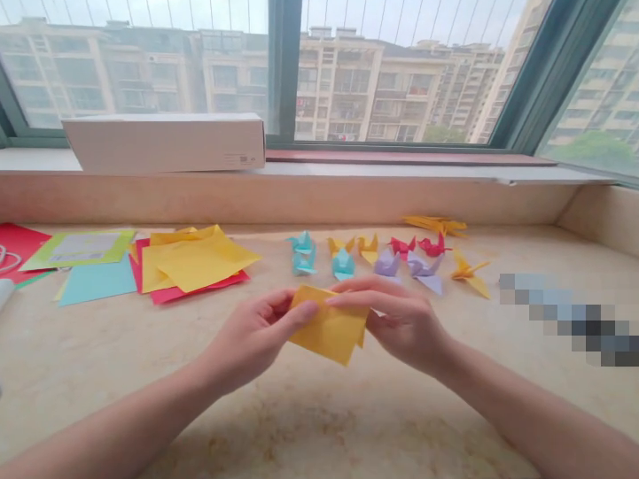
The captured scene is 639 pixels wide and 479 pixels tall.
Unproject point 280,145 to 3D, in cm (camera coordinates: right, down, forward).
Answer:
(-11.6, -36.6, 77.9)

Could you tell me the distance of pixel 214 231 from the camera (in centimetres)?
55.7

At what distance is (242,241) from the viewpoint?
0.592 m

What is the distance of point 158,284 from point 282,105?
651mm

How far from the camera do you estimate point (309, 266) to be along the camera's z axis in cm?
48.7

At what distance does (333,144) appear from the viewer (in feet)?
2.656

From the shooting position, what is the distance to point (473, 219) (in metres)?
0.764

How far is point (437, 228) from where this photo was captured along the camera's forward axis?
69.5cm

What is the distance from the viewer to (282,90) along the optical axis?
2.203 ft

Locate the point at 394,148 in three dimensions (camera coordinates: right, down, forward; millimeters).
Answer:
(231, -374, 846)

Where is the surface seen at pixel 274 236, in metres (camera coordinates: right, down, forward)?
(-0.100, -0.009, 0.613)

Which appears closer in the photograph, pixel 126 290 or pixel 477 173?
pixel 126 290

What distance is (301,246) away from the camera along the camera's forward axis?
552mm

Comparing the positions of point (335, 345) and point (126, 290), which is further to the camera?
point (126, 290)

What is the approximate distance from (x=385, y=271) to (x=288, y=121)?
0.587 meters

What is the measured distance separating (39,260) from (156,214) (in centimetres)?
22.8

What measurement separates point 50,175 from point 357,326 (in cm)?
67.3

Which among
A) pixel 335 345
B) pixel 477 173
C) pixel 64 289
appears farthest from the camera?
pixel 477 173

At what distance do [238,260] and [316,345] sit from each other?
0.856ft

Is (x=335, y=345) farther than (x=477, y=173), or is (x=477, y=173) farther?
(x=477, y=173)

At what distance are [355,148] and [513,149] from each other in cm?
52.0

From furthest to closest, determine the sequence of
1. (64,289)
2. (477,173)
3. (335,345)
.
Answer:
1. (477,173)
2. (64,289)
3. (335,345)

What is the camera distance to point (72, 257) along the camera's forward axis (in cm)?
47.4
